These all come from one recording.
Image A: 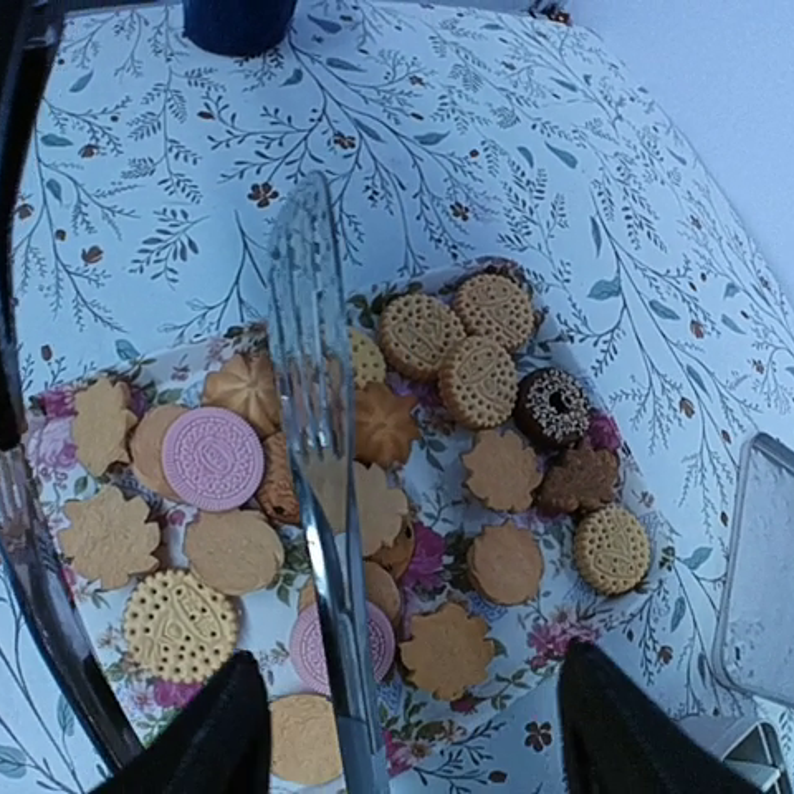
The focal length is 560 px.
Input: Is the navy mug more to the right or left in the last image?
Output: left
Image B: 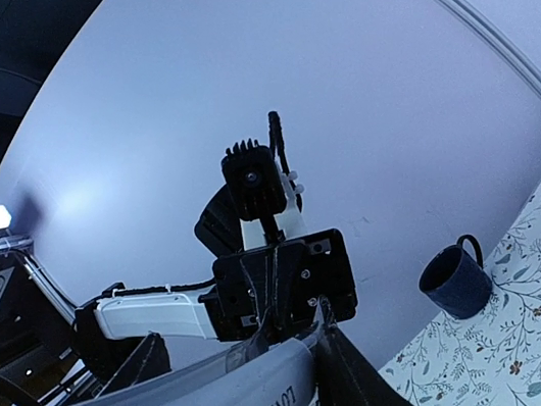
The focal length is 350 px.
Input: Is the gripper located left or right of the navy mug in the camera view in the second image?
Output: left
